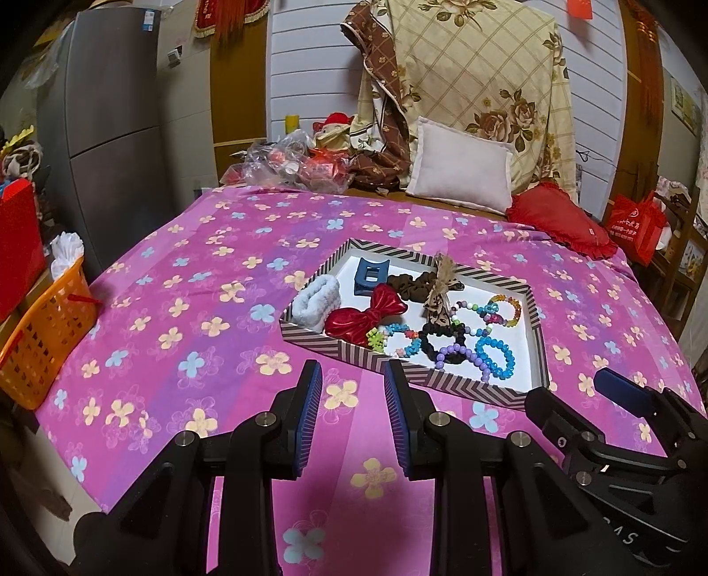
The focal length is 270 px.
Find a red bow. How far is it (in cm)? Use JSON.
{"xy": [350, 324], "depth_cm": 33.2}
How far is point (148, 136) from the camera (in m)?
0.84
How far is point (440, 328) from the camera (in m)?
0.35
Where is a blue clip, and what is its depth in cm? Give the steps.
Position in the image: (377, 270)
Opposite edges: (355, 276), (386, 279)
Span in the image = √((386 - 355)² + (279 - 276)²) = 31 px
Actual span ≈ 4.7 cm
Depth = focal length · actual span / span in the image = 270 · 4.7 / 31 = 40.9 cm
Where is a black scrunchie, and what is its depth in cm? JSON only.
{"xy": [431, 328], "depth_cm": 34.5}
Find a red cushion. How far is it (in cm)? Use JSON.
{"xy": [544, 207], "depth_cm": 72.1}
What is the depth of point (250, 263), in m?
0.48
